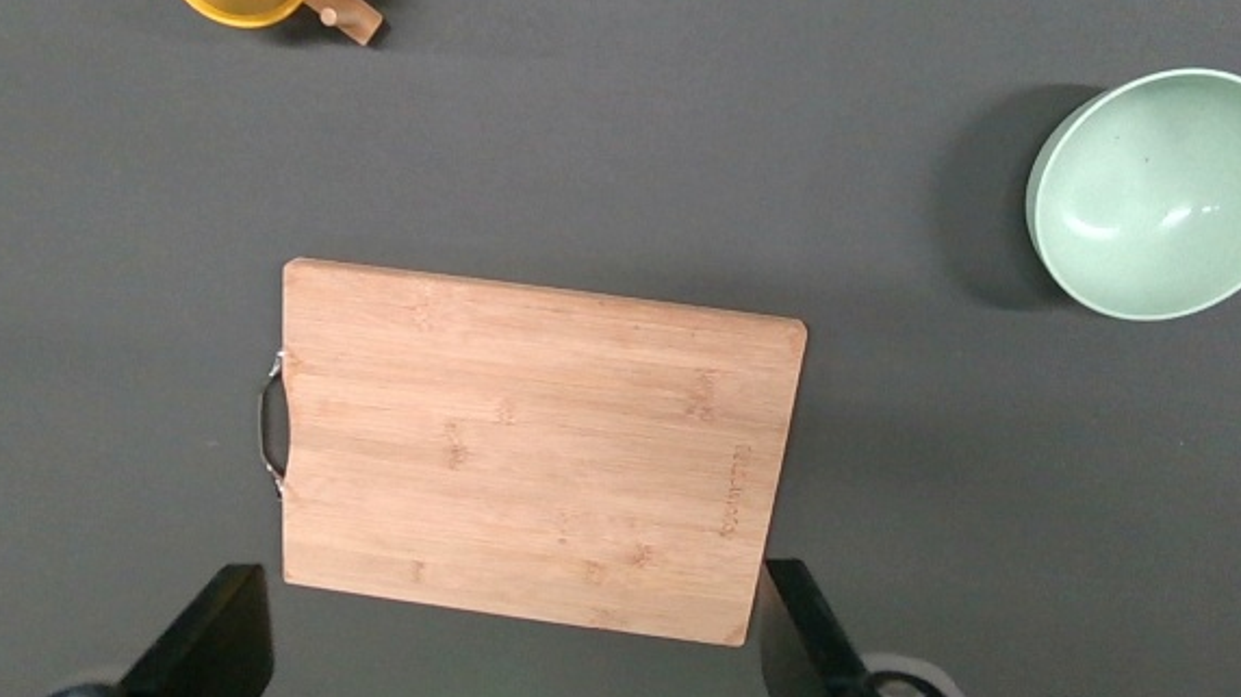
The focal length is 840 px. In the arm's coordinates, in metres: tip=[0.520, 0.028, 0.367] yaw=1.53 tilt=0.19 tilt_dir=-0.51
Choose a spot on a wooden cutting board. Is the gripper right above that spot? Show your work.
Wooden cutting board: at (513, 450)
Spot straight below the gripper: (605, 244)
Gap right in the picture ≈ -0.062 m
Gap up in the picture ≈ -0.136 m
Picture right, in the arm's axes = (cos(yaw), sin(yaw)) = (cos(1.53), sin(1.53)) = (0.041, 0.999)
Picture up, in the arm's axes = (-sin(yaw), cos(yaw)) = (-0.999, 0.041)
Move = gap right × picture right + gap up × picture up = -0.062 × (0.041, 0.999) + (-0.136) × (-0.999, 0.041) = (0.133, -0.068) m
Goal = tip + move = (0.520, 0.028) + (0.133, -0.068) = (0.653, -0.040) m
Length of the move = √(0.133² + (-0.068)²) = 0.149 m
Lined up (within 0.02 m)? 0.149 ≥ 0.02, so no
